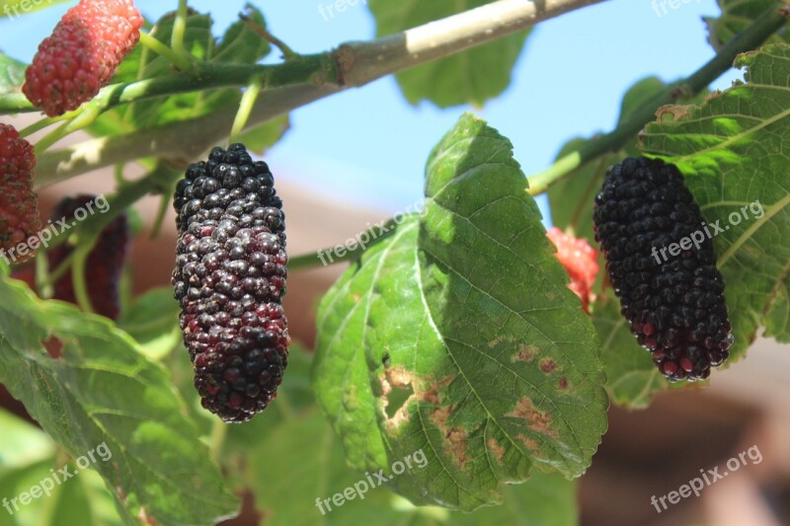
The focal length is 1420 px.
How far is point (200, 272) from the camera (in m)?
0.144
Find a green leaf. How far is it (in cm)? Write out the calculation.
Pixel: (461, 339)
Endpoints: (461, 508), (467, 114)
Size in the image = sqrt((467 - 461)^2 + (508 - 114)^2) = 394 px
Real size ≈ 4.4 cm
Distance = focal length * real size / size in the image = 1420 * 4.4 / 394 = 15.9 cm
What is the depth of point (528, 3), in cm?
16.5
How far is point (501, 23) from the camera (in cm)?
16.6
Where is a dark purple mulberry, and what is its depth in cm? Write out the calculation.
Pixel: (231, 282)
Endpoints: (225, 150), (239, 420)
Size in the image = sqrt((239 - 225)^2 + (420 - 150)^2) = 270 px
Real size ≈ 2.7 cm
Distance = focal length * real size / size in the image = 1420 * 2.7 / 270 = 14.2 cm
